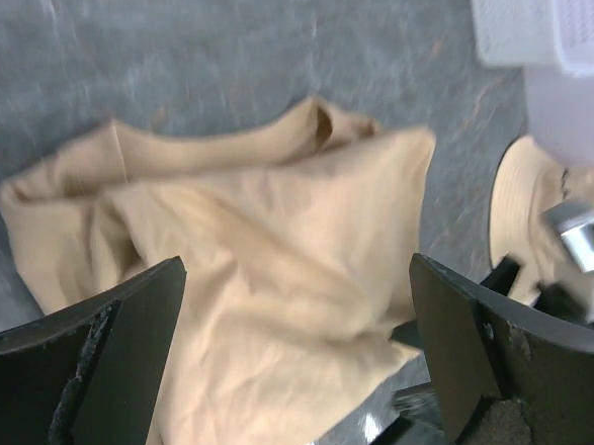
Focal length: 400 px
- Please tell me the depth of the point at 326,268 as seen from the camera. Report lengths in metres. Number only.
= 0.281
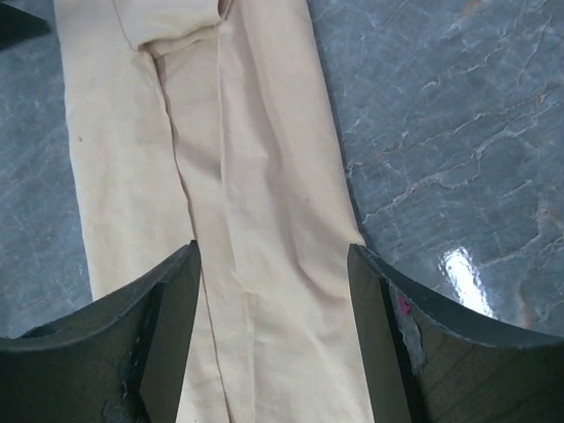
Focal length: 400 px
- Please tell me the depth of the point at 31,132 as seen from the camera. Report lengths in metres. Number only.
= 0.428
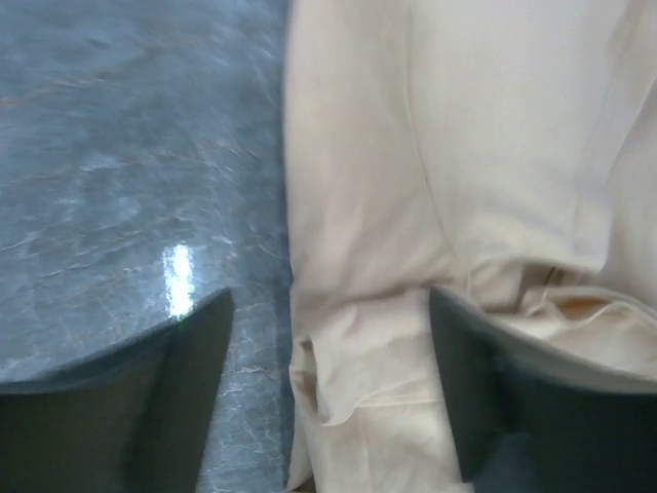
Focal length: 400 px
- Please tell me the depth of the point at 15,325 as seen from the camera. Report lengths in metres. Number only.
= 0.224
